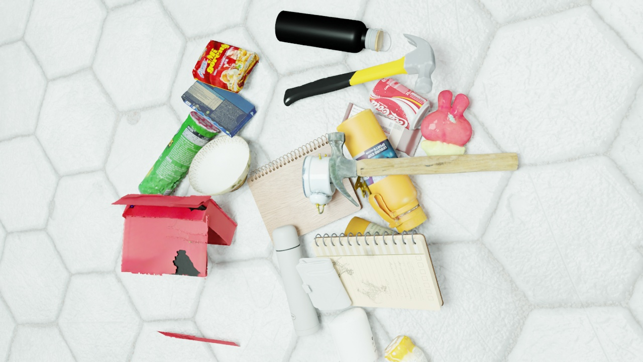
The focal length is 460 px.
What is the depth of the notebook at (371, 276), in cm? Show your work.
Edge pixels: (316, 256), (430, 254)
Actual size parallel to the image plane ≈ 21.2 cm
Size in the image = √((430 - 316)² + (256 - 254)²) = 114 px
Depth = focal length · actual size / size in the image = 460 · 21.2 / 114 = 85.5 cm
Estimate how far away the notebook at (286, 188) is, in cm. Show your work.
Edge pixels: (262, 220), (350, 179)
Actual size parallel to the image plane ≈ 20.2 cm
Size in the image = √((350 - 262)² + (220 - 179)²) = 97 px
Depth = focal length · actual size / size in the image = 460 · 20.2 / 97 = 95.8 cm
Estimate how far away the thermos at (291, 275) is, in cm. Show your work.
Edge pixels: (282, 225), (308, 334)
Actual size parallel to the image plane ≈ 22.9 cm
Size in the image = √((308 - 282)² + (334 - 225)²) = 112 px
Depth = focal length · actual size / size in the image = 460 · 22.9 / 112 = 94.1 cm
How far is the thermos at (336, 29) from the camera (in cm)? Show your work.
Edge pixels: (274, 24), (384, 41)
Actual size parallel to the image plane ≈ 21.7 cm
Size in the image = √((384 - 274)² + (41 - 24)²) = 111 px
Depth = focal length · actual size / size in the image = 460 · 21.7 / 111 = 89.9 cm
